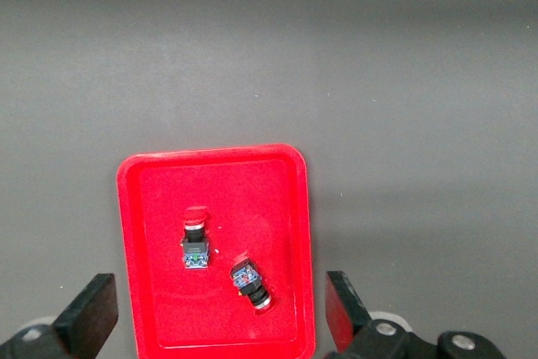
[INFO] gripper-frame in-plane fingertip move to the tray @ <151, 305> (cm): 13.5 to the left / 19.5 down
